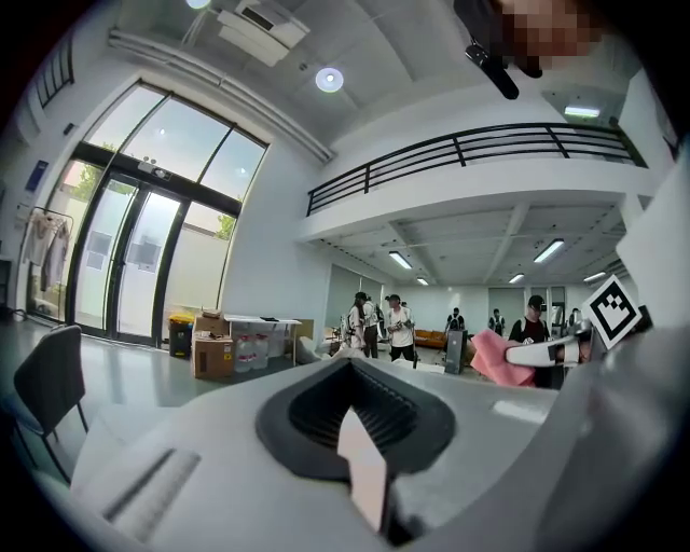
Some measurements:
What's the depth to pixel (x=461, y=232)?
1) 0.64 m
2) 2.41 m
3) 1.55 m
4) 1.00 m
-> 2
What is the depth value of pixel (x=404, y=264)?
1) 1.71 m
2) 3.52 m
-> 2
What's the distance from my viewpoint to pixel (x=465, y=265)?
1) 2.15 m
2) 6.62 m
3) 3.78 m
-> 3
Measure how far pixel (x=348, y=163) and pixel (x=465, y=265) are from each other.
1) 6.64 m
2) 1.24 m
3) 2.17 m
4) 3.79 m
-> 4
